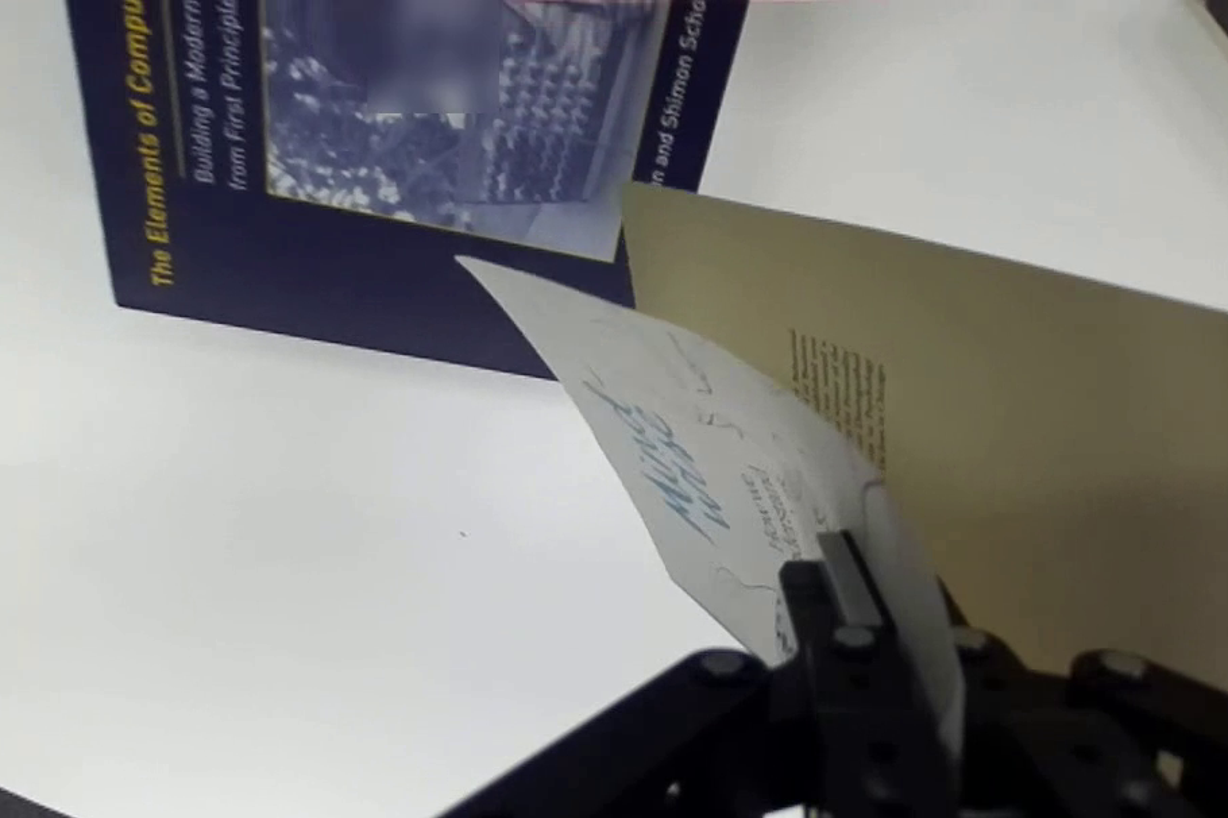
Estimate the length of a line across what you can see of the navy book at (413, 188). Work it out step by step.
Real span ≈ 23.3 cm
Endpoints: (97, 188), (695, 188)
Apparent span = 695 - 97 = 598 px
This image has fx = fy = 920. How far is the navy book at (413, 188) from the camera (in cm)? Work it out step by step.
Distance from the camera = focal length · real span / apparent span = 920 · 23.3 / 598 = 35.8 cm
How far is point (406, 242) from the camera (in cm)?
38.1
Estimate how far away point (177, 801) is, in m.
0.75
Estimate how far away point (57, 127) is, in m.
0.40
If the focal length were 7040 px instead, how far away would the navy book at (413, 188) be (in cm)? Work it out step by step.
Distance from the camera = focal length · real span / apparent span = 7040 · 23.3 / 598 = 274.3 cm
